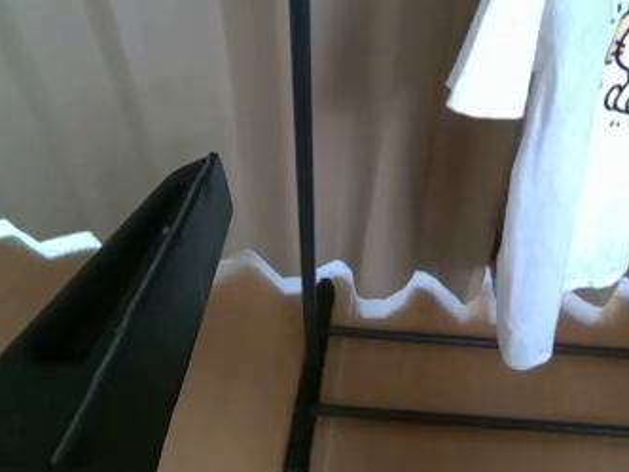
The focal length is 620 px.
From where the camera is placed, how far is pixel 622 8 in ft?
1.712

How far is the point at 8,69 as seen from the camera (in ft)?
3.404

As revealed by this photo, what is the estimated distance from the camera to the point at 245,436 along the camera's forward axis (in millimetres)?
1093

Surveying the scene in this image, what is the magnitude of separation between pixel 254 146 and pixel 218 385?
17.11 inches

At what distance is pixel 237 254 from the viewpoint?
131.9 cm

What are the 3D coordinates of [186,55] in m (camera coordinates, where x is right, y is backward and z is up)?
(-0.185, -0.938, 0.265)

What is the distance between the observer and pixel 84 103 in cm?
105.8

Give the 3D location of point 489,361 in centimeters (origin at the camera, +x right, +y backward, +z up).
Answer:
(33.0, -115.6, -23.7)

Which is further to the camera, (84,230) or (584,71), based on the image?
(84,230)

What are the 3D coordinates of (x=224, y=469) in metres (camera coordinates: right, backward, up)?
(-0.142, -1.060, -0.376)

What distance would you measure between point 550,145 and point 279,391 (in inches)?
30.49

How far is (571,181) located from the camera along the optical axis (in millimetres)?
552

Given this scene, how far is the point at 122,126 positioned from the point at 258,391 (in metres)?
0.512

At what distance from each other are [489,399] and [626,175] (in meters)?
0.543

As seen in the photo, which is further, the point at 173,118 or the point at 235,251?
the point at 235,251

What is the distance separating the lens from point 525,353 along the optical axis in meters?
0.766

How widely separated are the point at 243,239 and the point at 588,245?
2.289ft

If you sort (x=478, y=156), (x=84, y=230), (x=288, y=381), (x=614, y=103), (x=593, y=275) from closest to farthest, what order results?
(x=614, y=103)
(x=593, y=275)
(x=478, y=156)
(x=288, y=381)
(x=84, y=230)

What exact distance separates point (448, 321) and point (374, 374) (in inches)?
7.40

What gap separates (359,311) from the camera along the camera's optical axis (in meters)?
1.253

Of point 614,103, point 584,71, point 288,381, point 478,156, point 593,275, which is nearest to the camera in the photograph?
point 584,71

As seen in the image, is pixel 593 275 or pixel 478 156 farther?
pixel 478 156

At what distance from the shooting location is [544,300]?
69.2 centimetres
